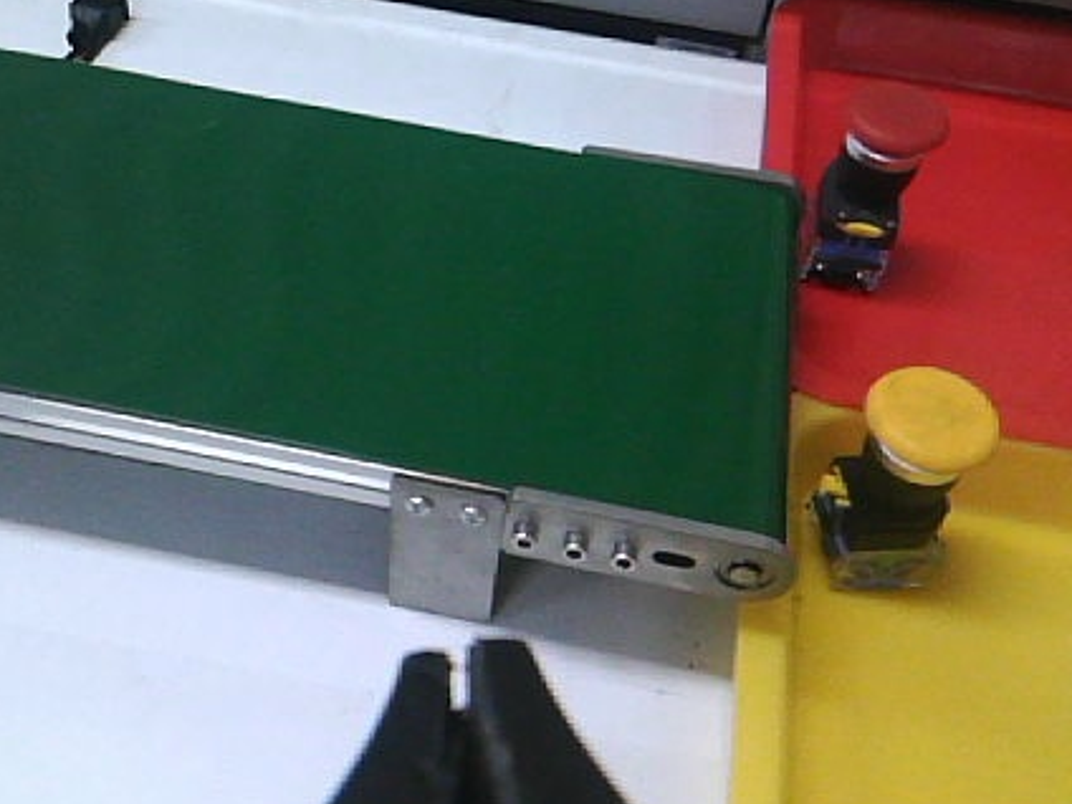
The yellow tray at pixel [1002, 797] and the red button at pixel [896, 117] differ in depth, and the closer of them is the yellow tray.
